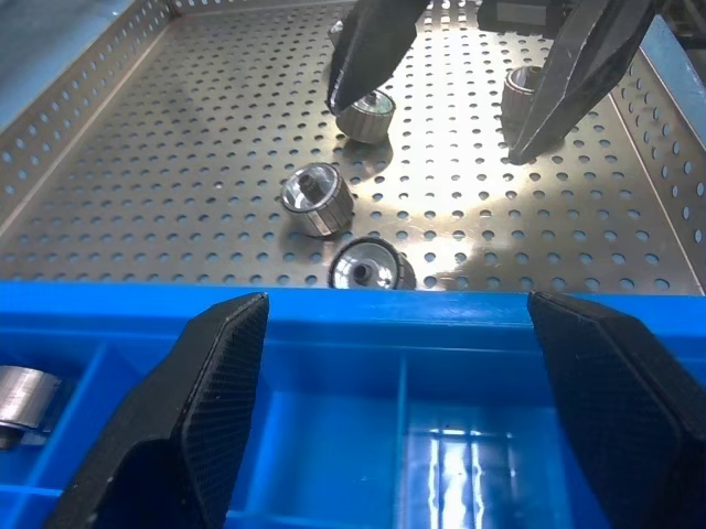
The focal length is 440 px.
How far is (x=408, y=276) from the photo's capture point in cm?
21.0

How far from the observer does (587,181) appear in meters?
0.25

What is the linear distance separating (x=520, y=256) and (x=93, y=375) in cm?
19.6

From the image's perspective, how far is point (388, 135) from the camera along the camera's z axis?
11.74 inches

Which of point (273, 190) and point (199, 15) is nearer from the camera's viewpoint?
point (273, 190)

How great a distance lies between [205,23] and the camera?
17.93 inches

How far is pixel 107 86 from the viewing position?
38.7 cm

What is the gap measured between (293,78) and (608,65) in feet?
0.96

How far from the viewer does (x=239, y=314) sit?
0.289 ft

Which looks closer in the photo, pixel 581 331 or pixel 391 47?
pixel 581 331

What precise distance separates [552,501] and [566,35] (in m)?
0.14

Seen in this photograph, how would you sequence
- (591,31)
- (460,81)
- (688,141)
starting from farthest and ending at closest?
(460,81), (688,141), (591,31)

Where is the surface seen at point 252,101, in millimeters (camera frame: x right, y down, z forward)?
(-79, -134, 348)

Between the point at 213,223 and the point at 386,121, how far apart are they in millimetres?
128

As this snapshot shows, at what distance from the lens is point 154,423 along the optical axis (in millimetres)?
60

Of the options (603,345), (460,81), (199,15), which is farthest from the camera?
(199,15)

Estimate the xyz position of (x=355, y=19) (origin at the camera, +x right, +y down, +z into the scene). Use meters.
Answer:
(0.002, -0.083, 0.143)

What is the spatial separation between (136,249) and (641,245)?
0.28 meters

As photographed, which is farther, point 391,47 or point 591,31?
point 391,47

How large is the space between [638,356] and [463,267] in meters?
0.15

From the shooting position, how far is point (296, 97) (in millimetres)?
341

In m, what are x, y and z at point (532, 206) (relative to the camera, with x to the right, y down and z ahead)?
(0.100, -0.035, 0.240)

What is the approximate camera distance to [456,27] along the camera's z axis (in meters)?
0.38
